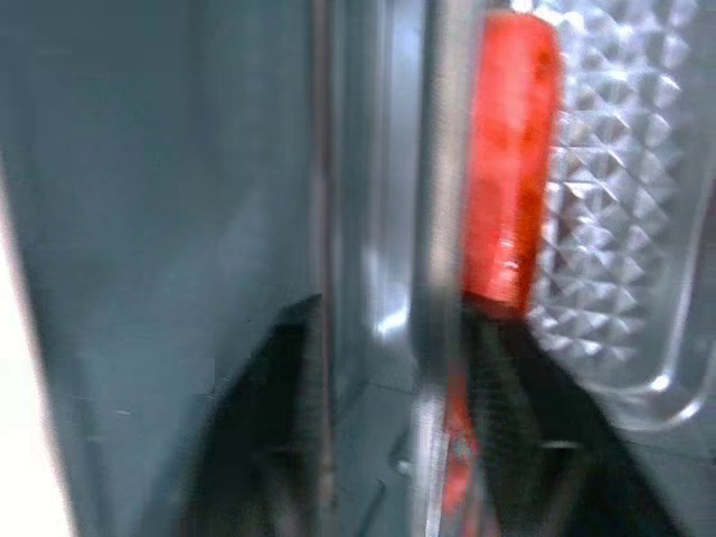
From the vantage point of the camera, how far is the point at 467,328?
0.277 ft

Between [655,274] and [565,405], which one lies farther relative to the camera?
[655,274]

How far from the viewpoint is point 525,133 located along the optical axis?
0.083 m

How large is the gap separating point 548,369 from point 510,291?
1.7 cm

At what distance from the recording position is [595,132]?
0.203m

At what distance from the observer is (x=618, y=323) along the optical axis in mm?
220

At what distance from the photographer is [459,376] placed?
89 mm

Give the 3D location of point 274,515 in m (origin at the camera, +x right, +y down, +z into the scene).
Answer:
(-0.011, 0.036, 0.064)

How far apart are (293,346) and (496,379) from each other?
0.114 feet

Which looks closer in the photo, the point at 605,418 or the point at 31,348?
the point at 605,418

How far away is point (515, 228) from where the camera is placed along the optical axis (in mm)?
91

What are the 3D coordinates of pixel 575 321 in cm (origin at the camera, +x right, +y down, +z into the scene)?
(11.6, 2.8, 22.8)

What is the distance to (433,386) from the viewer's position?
90 mm

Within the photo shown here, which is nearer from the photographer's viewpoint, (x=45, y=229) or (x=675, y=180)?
(x=45, y=229)

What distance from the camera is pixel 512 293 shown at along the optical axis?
0.272 feet

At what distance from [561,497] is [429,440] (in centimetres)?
3.5

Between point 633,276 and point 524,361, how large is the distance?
0.578 feet

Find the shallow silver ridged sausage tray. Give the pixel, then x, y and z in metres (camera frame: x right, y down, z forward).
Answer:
(604, 224), at (0.121, -0.021, 0.211)
